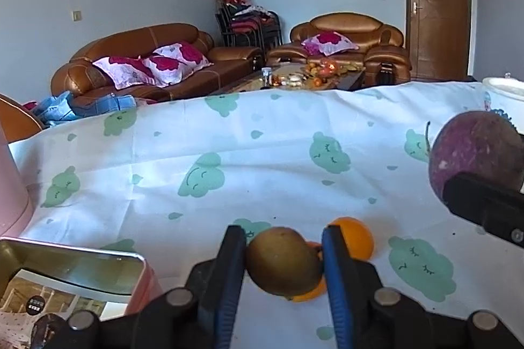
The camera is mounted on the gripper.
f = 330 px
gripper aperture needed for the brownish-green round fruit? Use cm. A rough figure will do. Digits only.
3
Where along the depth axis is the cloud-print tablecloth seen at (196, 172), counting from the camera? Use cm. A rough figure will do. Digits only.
35
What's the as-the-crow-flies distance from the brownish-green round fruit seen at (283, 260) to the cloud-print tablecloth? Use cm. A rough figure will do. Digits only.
26
